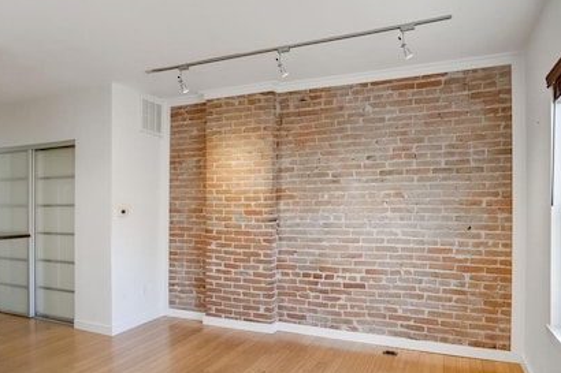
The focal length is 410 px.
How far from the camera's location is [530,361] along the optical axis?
3247 millimetres

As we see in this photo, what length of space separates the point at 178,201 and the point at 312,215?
1668 millimetres

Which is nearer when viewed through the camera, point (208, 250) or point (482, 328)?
point (482, 328)

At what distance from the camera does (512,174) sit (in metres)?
3.73

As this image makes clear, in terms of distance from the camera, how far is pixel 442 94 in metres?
3.95

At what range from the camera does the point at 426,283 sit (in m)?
3.91

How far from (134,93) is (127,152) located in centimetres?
66

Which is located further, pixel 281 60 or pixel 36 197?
pixel 36 197

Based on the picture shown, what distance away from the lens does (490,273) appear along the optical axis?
375cm

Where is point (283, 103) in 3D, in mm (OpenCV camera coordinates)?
(15, -872, 4467)

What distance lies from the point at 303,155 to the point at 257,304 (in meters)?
1.64

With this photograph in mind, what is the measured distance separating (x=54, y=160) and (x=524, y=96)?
470cm

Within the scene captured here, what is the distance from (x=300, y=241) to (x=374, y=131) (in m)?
1.30

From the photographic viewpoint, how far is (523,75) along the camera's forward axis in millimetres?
3684

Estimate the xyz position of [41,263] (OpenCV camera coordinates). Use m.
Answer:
(-2.85, 0.91, 4.61)

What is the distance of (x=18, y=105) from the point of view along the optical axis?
4.65 meters

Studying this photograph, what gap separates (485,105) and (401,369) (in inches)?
92.0

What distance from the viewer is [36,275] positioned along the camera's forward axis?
462 centimetres

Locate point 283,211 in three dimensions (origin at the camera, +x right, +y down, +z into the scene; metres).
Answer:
(0.02, 0.27, 4.42)

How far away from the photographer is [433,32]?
3.21 meters

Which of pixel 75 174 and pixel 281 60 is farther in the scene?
pixel 75 174
